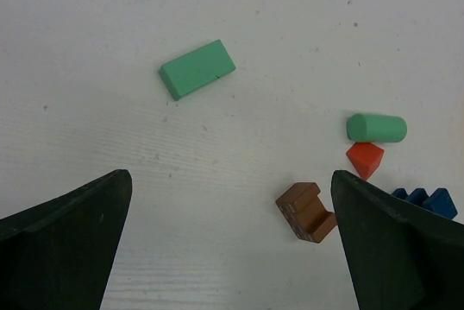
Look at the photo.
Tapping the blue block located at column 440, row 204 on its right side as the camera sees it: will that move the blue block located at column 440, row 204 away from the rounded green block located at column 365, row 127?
No.

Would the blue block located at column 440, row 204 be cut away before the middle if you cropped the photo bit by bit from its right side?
Yes.

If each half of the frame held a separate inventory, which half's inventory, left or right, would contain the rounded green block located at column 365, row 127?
Right.

